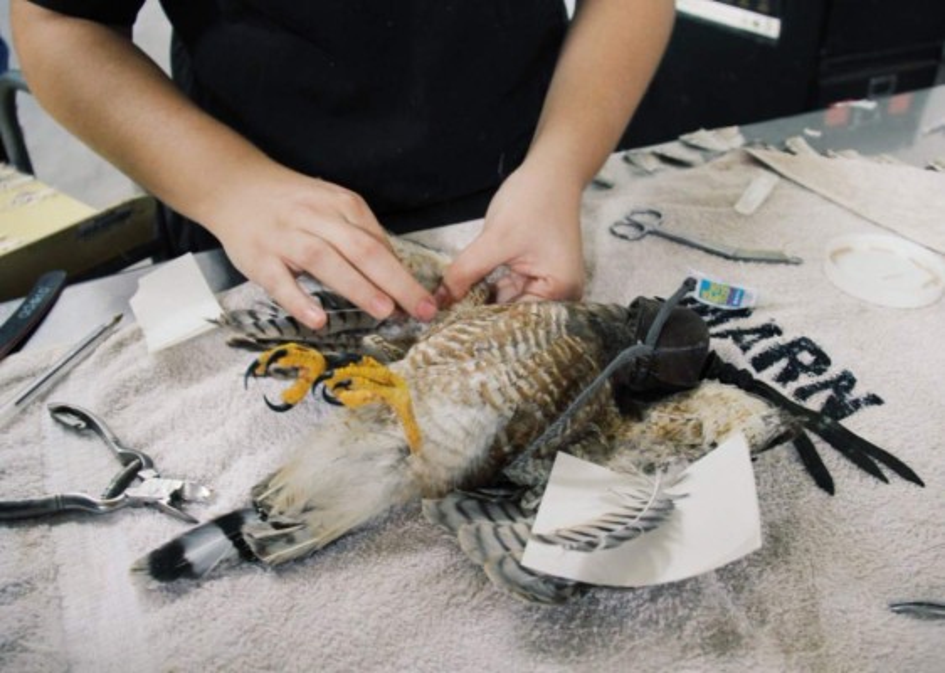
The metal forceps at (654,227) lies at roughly 75.3cm from the camera.
